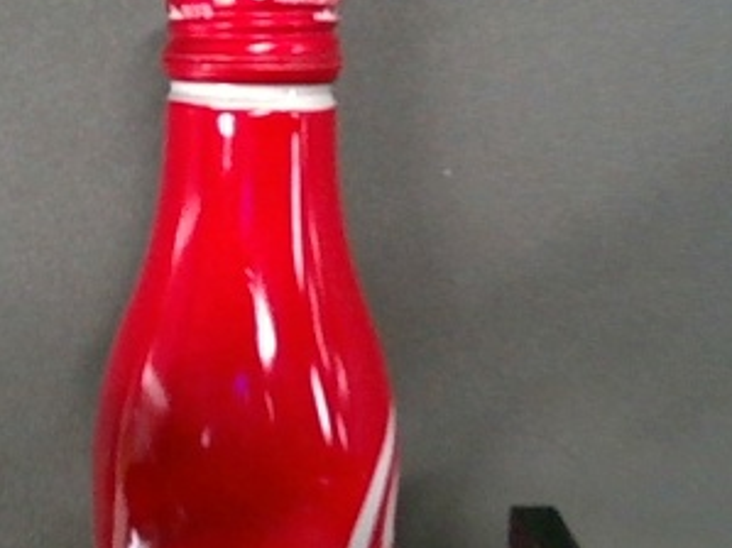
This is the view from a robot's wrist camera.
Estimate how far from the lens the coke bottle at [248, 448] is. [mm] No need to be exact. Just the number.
140
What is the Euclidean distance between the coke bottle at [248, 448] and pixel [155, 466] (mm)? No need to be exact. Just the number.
15
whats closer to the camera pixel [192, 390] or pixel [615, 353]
pixel [192, 390]
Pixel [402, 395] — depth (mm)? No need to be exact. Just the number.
191
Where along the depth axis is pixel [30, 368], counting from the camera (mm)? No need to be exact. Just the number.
181
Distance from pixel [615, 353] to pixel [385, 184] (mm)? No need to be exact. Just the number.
58
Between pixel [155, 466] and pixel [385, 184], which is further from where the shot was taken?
pixel [385, 184]
